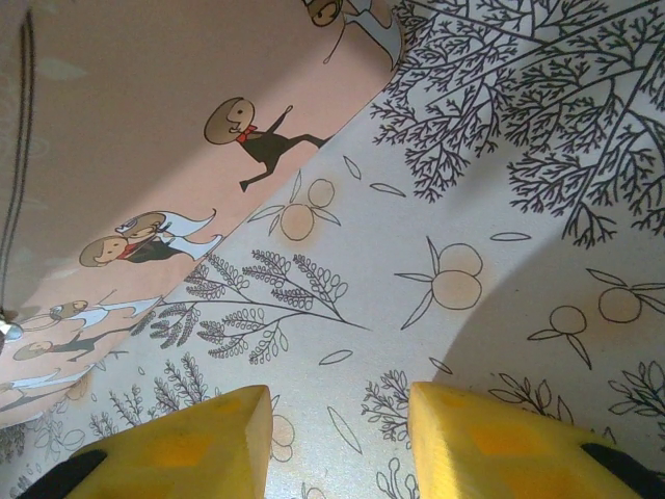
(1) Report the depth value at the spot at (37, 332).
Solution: approx. 11.9 cm
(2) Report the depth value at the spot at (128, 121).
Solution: approx. 7.1 cm
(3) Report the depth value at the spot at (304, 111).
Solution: approx. 9.5 cm
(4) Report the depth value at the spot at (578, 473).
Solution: approx. 5.6 cm
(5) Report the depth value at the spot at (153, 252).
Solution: approx. 11.3 cm
